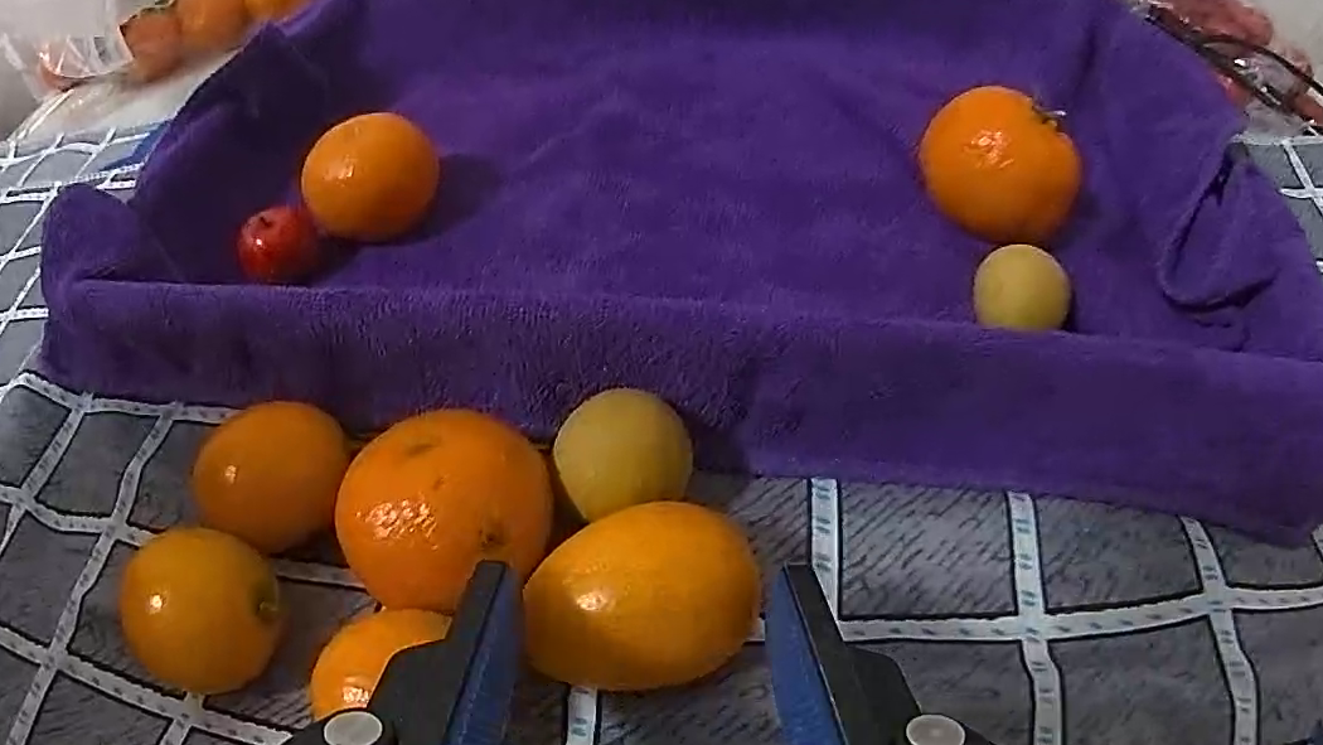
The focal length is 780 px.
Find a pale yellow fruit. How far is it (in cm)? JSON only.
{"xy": [621, 450], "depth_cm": 14.2}
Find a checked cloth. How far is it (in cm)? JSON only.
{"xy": [1069, 666], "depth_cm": 12.5}
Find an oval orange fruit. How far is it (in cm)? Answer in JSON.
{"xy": [639, 594], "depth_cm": 12.1}
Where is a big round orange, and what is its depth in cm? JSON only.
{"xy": [444, 508], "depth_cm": 13.1}
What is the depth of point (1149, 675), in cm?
11.9
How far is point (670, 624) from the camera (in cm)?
12.0
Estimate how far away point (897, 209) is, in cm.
20.8
